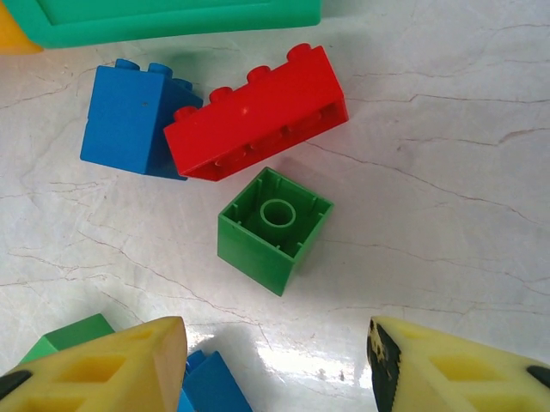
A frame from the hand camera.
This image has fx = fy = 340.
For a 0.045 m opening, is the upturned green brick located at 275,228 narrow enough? Yes
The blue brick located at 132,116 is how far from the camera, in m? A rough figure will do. Approx. 0.13 m
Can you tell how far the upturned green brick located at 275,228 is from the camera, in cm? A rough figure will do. Approx. 12 cm
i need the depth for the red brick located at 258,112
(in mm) Approx. 113 mm
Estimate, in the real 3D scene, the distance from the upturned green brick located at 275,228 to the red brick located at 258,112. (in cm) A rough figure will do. Approx. 4 cm
